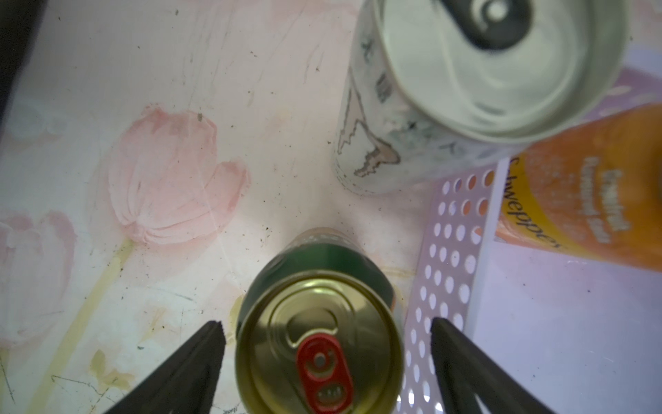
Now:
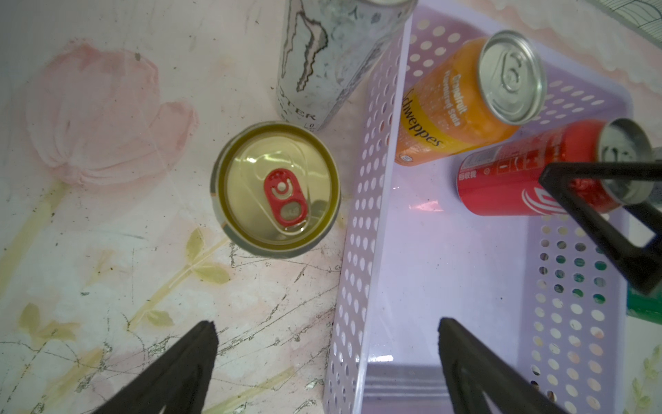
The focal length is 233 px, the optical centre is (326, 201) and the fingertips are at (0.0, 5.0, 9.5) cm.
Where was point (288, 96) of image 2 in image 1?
[344, 171]
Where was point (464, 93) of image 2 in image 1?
[626, 201]
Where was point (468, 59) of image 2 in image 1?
[643, 150]
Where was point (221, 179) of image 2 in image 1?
[247, 332]
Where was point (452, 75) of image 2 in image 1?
[601, 168]
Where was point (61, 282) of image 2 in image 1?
[123, 333]
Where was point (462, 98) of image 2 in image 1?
[620, 209]
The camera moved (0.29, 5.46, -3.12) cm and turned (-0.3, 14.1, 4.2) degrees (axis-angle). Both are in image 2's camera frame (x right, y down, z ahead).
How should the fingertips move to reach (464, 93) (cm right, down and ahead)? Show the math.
Same point in image 1: (626, 201)
Lens distortion: small
With the camera's turn undone = (626, 201) rotated by (0.3, -14.1, -4.2) degrees = (508, 185)
Parallax in y = 185 - 93 = 92 px
Pixels from centre = 185 - 201 = -16 px
Depth = (focal length * move down - pixels from centre * move ahead) / parallax = (233 * 5.46 - (-16) * (-3.12)) / 92 = (1272.18 - 49.92) / 92 = 1222.26 / 92 = 13.3 cm
Right of the camera ≈ 7.9 cm
Down from the camera ≈ -5.8 cm
Offset = (right, down, depth) - fingertips = (7.9, -5.8, 13.3) - (0.0, 5.0, 9.5) = (7.9, -10.8, 3.8) cm
Between the fingers? no
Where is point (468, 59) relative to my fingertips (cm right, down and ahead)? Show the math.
Same point in image 1: (643, 150)
Lens distortion: small, but non-square pixels can throw off triangulation
Estimated depth ≈ 14.0 cm
Right of the camera ≈ 8.6 cm
Down from the camera ≈ -8.0 cm
Offset = (right, down, depth) - fingertips = (8.6, -8.0, 14.0) - (0.0, 5.0, 9.5) = (8.6, -13.0, 4.5) cm
Between the fingers? no
